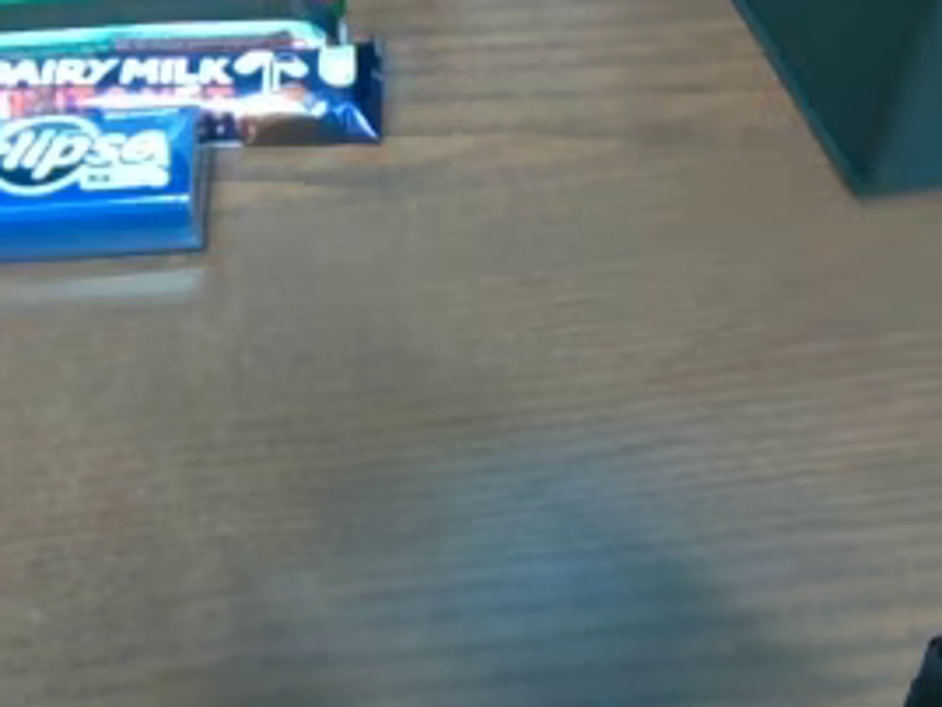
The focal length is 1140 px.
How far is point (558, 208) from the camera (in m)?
0.311
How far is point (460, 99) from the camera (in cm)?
34.3
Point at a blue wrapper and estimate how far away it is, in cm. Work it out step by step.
Pixel: (47, 187)
Edge pixels: (46, 118), (53, 258)
Apparent size = √((53 - 46)² + (258 - 118)²) = 140 px
True size ≈ 4.0 cm
Depth = focal length × true size / apparent size = 1140 × 4.0 / 140 = 32.6 cm
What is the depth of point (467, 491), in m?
0.254
